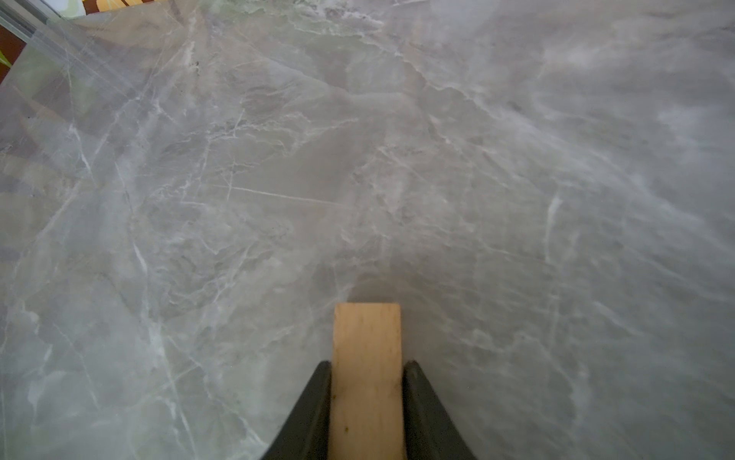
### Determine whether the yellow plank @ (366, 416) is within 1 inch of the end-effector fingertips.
yes

